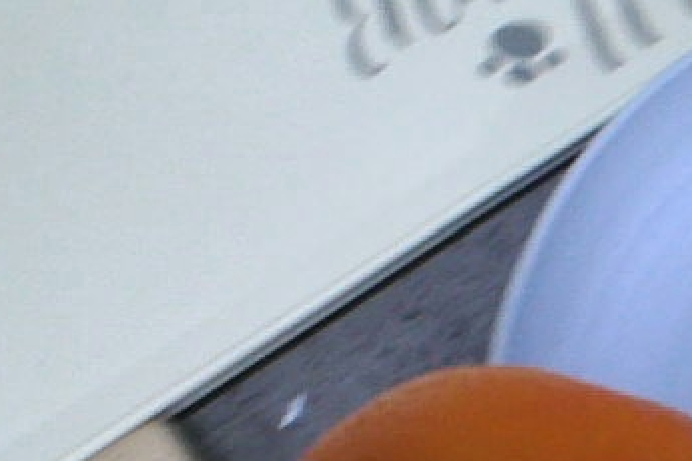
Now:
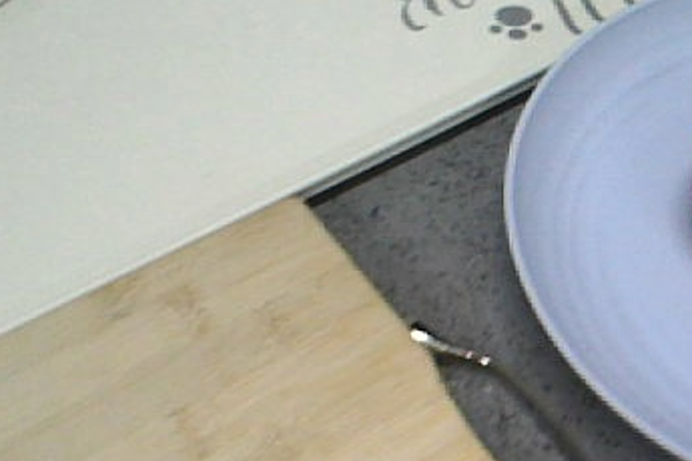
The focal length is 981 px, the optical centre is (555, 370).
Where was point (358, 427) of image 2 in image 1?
out of view
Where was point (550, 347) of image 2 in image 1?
out of view
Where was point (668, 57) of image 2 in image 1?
out of view
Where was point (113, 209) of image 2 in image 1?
out of view
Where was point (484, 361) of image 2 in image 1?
out of view
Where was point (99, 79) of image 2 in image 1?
out of view
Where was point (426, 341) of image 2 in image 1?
out of view
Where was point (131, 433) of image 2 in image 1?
out of view
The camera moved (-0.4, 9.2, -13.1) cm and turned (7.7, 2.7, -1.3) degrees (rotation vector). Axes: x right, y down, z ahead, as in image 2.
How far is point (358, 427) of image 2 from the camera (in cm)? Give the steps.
Same point in image 1: out of view, so can't triangulate
Depth ≈ 28.7 cm
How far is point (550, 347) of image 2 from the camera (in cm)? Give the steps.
Same point in image 1: out of view, so can't triangulate
Depth ≈ 32.4 cm
